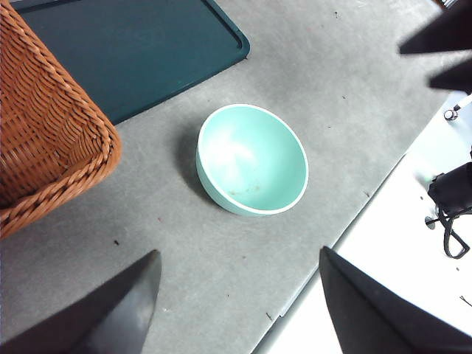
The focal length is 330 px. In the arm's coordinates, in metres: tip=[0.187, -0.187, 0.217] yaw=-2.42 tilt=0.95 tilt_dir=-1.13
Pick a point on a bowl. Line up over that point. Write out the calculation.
Bowl: pixel (252, 159)
Spot straight below the gripper: (159, 325)
Offset right in the image ≈ 0.086 m
Offset up in the image ≈ 0.183 m
Image right, in the arm's axes = (cos(yaw), sin(yaw)) = (cos(-2.42), sin(-2.42)) = (-0.751, -0.661)
Image up, in the arm's axes = (-sin(yaw), cos(yaw)) = (0.661, -0.751)
Move = offset right × image right + offset up × image up = 0.086 × (-0.751, -0.661) + 0.183 × (0.661, -0.751) = (0.056, -0.194) m
Goal = tip + move = (0.187, -0.187) + (0.056, -0.194) = (0.243, -0.381) m
Distance to move = √(0.056² + (-0.194)²) = 0.202 m
Lined up to begin with (within 0.02 m)? 0.202 ≥ 0.02, so no
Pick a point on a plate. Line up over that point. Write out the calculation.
Plate: pixel (133, 51)
Spot straight below the gripper: (159, 325)
Offset right in the image ≈ -0.067 m
Offset up in the image ≈ 0.284 m
Image right, in the arm's axes = (cos(yaw), sin(yaw)) = (cos(-2.42), sin(-2.42)) = (-0.751, -0.661)
Image up, in the arm's axes = (-sin(yaw), cos(yaw)) = (0.661, -0.751)
Move = offset right × image right + offset up × image up = -0.067 × (-0.751, -0.661) + 0.284 × (0.661, -0.751) = (0.238, -0.169) m
Goal = tip + move = (0.187, -0.187) + (0.238, -0.169) = (0.425, -0.356) m
Distance to move = √(0.238² + (-0.169)²) = 0.292 m
Lined up to begin with (within 0.02 m)? 0.292 ≥ 0.02, so no
